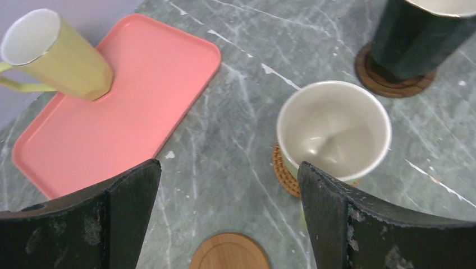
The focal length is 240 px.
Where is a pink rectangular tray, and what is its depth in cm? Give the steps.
Pixel: (88, 139)
Edges: (45, 195), (184, 32)
Size in the image = sqrt((184 - 45)^2 + (195 - 32)^2) = 214 px
True size ≈ 31.1 cm
Distance = focal length * true size / size in the image = 240 * 31.1 / 214 = 34.9 cm
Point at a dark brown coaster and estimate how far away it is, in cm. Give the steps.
Pixel: (230, 251)
Edges: (196, 250), (262, 250)
Size in the image = 262 - 196 = 66 px
True size ≈ 7.5 cm
Distance = focal length * true size / size in the image = 240 * 7.5 / 66 = 27.3 cm
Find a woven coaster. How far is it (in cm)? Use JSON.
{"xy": [291, 187], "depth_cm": 27.3}
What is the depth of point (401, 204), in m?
0.249
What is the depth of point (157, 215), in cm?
30.0
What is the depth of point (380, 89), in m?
0.288
